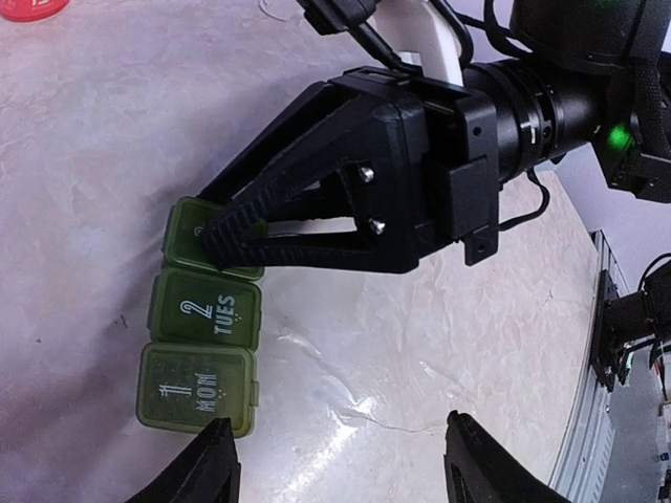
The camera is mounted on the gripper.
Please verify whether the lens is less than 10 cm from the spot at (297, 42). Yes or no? no
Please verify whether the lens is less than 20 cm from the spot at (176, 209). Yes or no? yes
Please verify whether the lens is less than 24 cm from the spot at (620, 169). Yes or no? yes
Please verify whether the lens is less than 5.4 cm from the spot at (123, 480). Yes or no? no
